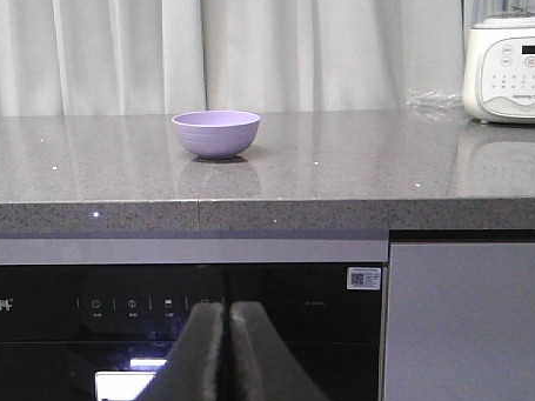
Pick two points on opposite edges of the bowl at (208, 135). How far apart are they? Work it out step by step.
Real size ≈ 11.3 cm
Endpoints: (178, 135), (255, 135)
Size in the image = 255 − 178 = 77 px
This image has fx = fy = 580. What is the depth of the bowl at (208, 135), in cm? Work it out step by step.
Distance from the camera = focal length × real size ÷ size in the image = 580 × 11.3 ÷ 77 = 85.1 cm
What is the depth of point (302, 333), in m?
0.752
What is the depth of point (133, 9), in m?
1.245
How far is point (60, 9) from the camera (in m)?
1.246
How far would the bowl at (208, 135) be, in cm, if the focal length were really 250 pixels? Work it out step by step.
Distance from the camera = focal length × real size ÷ size in the image = 250 × 11.3 ÷ 77 = 36.7 cm
